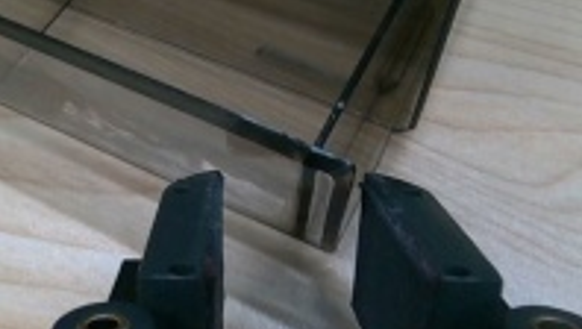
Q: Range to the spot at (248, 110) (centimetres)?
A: 13.6 centimetres.
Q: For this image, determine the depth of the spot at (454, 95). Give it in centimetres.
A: 14.0 centimetres.
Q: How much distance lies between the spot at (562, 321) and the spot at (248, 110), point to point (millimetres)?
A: 81 millimetres.
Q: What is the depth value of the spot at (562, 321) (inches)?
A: 2.8 inches.
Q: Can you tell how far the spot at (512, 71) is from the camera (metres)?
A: 0.143 metres.
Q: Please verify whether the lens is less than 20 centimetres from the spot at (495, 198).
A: Yes.
